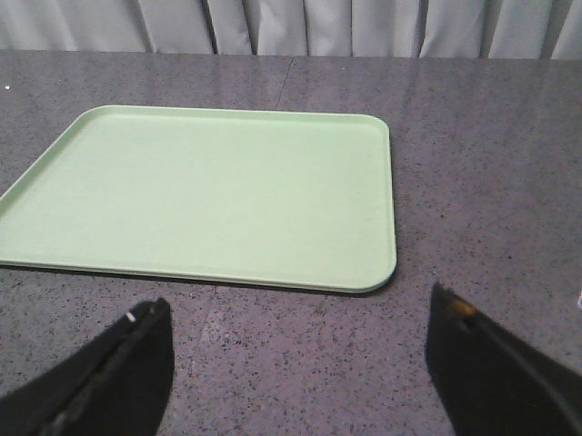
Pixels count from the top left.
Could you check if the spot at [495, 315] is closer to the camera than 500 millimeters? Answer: yes
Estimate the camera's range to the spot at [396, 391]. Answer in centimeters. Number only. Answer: 29
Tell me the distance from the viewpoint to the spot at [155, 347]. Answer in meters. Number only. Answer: 0.10
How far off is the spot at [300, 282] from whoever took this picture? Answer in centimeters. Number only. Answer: 35
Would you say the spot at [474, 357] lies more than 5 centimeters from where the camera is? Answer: yes
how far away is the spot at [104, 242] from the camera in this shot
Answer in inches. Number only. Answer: 16
